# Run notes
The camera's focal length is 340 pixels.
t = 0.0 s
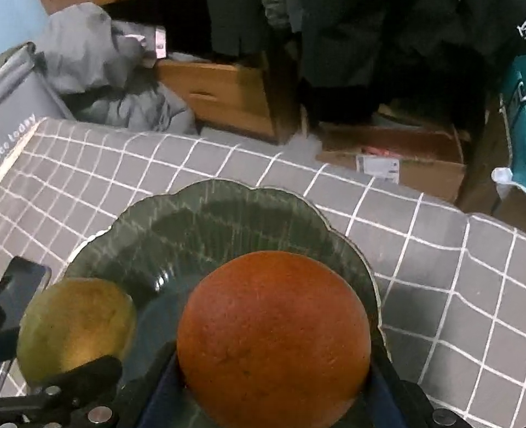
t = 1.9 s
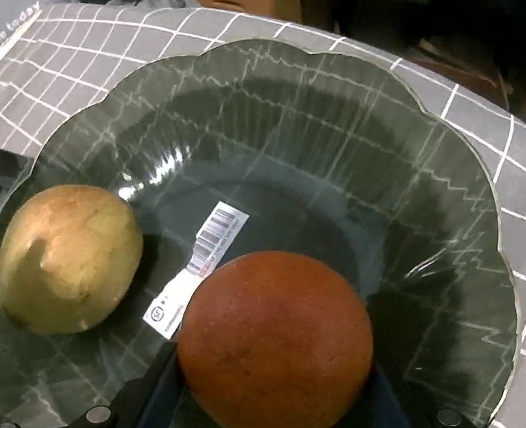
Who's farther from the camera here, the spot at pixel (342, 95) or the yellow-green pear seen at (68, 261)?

the spot at pixel (342, 95)

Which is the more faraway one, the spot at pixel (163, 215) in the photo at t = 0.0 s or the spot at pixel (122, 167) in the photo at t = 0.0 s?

the spot at pixel (122, 167) in the photo at t = 0.0 s

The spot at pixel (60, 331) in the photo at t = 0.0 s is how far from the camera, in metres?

0.144 meters

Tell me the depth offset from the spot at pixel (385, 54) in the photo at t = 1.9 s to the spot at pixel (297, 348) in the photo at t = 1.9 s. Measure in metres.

-0.108 meters

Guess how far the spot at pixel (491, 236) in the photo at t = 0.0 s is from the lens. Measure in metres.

0.195 meters

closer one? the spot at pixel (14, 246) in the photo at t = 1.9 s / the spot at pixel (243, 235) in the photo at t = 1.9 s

the spot at pixel (14, 246) in the photo at t = 1.9 s

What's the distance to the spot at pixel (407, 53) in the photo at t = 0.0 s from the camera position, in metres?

0.440 meters

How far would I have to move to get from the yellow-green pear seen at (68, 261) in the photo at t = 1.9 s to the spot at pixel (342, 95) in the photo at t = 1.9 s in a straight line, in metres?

0.138 meters

